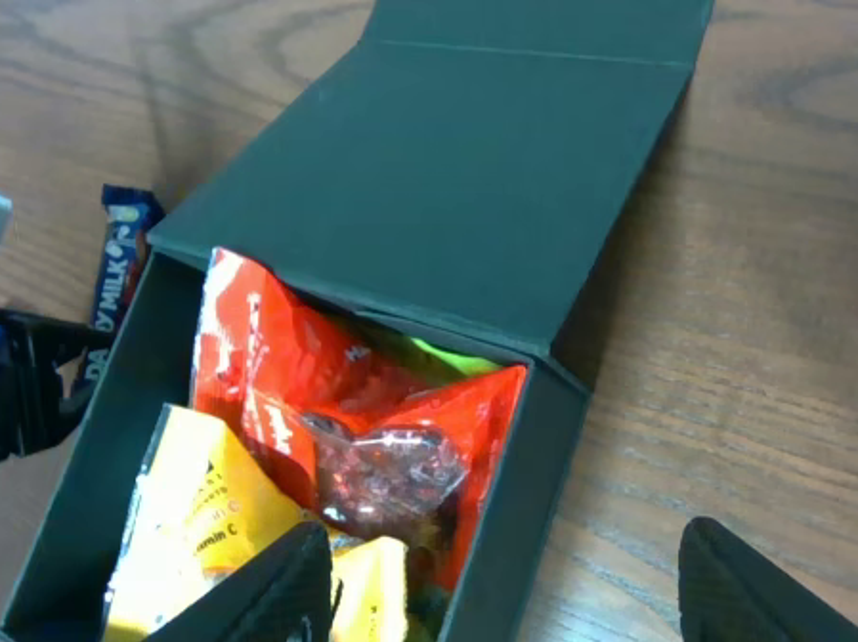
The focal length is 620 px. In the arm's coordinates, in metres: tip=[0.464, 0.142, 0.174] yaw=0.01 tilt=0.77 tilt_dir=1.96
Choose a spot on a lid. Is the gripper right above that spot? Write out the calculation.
Lid: pixel (423, 193)
Going straight down, the gripper lands at: (643, 535)
Offset right in the picture ≈ -0.080 m
Offset up in the picture ≈ 0.142 m
Picture right, in the arm's axes = (cos(yaw), sin(yaw)) = (cos(0.01), sin(0.01)) = (1.000, 0.010)
Picture up, in the arm's axes = (-sin(yaw), cos(yaw)) = (-0.010, 1.000)
Move = offset right × picture right + offset up × picture up = -0.080 × (1.000, 0.010) + 0.142 × (-0.010, 1.000) = (-0.081, 0.141) m
New position = tip + move = (0.464, 0.142) + (-0.081, 0.141) = (0.383, 0.283) m
Distance to move = √((-0.081)² + 0.141²) = 0.163 m
Lined up (within 0.02 m)? 0.163 ≥ 0.02, so no
